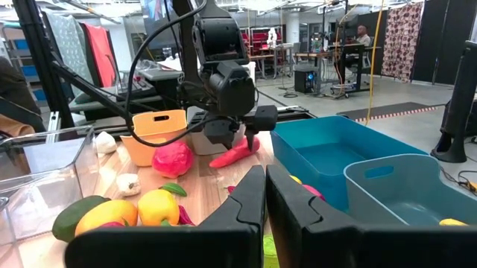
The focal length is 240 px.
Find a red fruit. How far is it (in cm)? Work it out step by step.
Pixel: (173, 158)
Opposite edges: (152, 167), (192, 154)
Size in the image = sqrt((192 - 152)**2 + (167 - 154)**2) = 42 px
Physical size ~ 8.0 cm
Distance = focal length * physical size / size in the image = 240 * 8.0 / 42 = 45.7 cm
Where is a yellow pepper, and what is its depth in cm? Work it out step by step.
Pixel: (158, 207)
Opposite edges: (138, 209), (177, 206)
Size in the image = sqrt((177 - 138)**2 + (209 - 206)**2) = 39 px
Physical size ~ 5.2 cm
Distance = focal length * physical size / size in the image = 240 * 5.2 / 39 = 32.0 cm
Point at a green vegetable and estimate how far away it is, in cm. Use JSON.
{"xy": [67, 220], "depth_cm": 30.8}
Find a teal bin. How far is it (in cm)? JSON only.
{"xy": [399, 194], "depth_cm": 35.9}
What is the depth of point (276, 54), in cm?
533.6
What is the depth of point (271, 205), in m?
0.09
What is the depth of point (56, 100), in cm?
61.8
